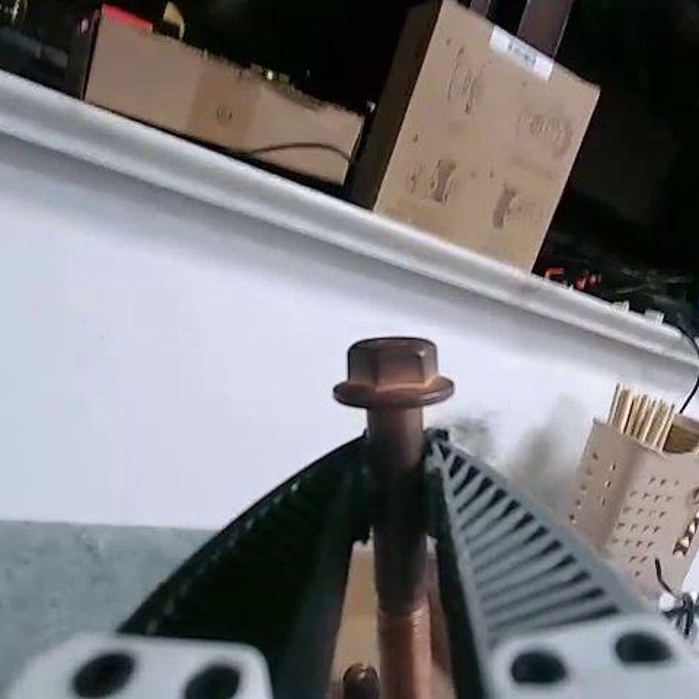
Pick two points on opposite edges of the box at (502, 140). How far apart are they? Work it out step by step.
Real size ≈ 23.8 cm
Edge pixels: (383, 95), (572, 167)
Apparent size = sqrt((572 - 383)^2 + (167 - 95)^2) = 202 px
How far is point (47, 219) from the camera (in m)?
0.510
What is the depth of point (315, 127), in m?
0.714
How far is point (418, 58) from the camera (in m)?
0.669
